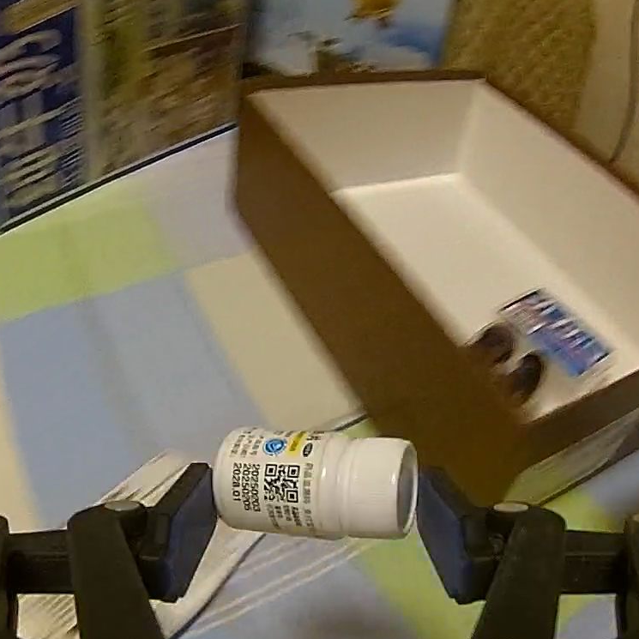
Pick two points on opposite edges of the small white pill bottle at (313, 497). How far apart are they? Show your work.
Physical span ≈ 2.5 cm
Endpoints: (311, 536), (318, 432)
Apparent span = √((318 − 311)² + (536 − 432)²) = 104 px
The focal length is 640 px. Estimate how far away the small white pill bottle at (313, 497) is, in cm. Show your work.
Distance from the camera = focal length × physical span ÷ apparent span = 640 × 2.5 ÷ 104 = 15.4 cm
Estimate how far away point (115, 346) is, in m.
0.412
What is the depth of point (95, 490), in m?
0.332
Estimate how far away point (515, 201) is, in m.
0.568
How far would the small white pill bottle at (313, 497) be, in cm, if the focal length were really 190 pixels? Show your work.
Distance from the camera = focal length × physical span ÷ apparent span = 190 × 2.5 ÷ 104 = 4.6 cm
